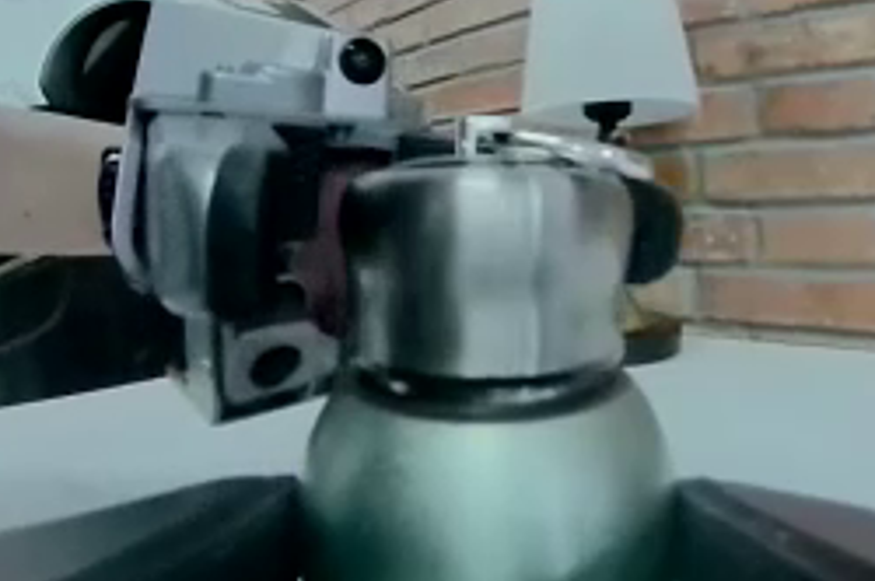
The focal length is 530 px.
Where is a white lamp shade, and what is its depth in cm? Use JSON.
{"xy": [603, 12], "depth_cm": 40.2}
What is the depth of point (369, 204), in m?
0.079
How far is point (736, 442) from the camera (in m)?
0.301
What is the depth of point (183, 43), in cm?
15.2
